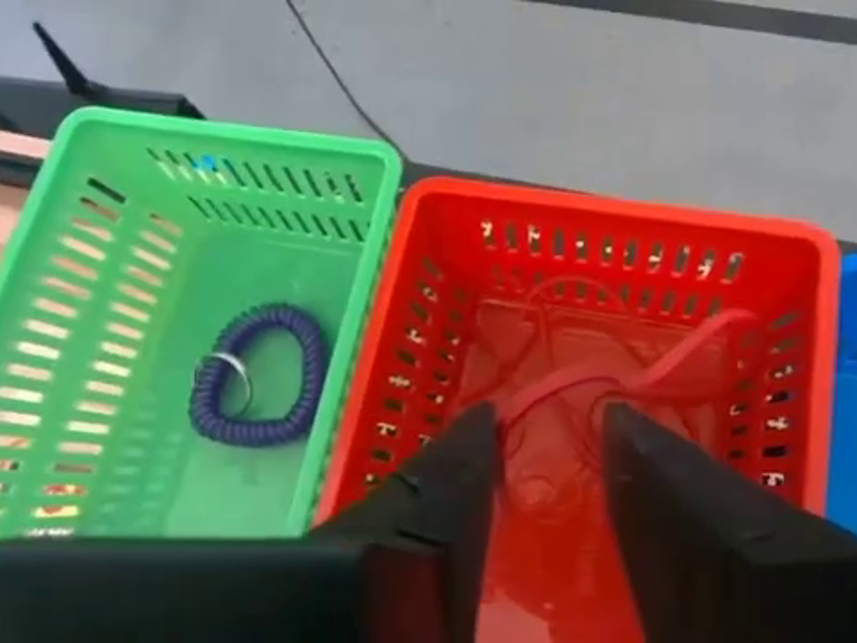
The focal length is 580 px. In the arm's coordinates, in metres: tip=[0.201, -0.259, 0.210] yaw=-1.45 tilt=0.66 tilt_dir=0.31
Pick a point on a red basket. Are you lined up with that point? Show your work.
Red basket: at (607, 340)
Spot straight below the gripper: (573, 454)
Error right in the image ~ 0.014 m
Error up in the image ~ 0.039 m
Image right, in the arm's axes = (cos(yaw), sin(yaw)) = (cos(-1.45), sin(-1.45)) = (0.121, -0.993)
Image up, in the arm's axes = (-sin(yaw), cos(yaw)) = (0.993, 0.121)
Move = error right * image right + error up * image up = 0.014 * (0.121, -0.993) + 0.039 * (0.993, 0.121) = (0.040, -0.009) m
Target = tip + move = (0.201, -0.259) + (0.040, -0.009) = (0.241, -0.268) m
Distance to move = sqrt(0.040**2 + (-0.009)**2) = 0.041 m
Lined up (within 0.02 m)? 0.041 >= 0.02, so no
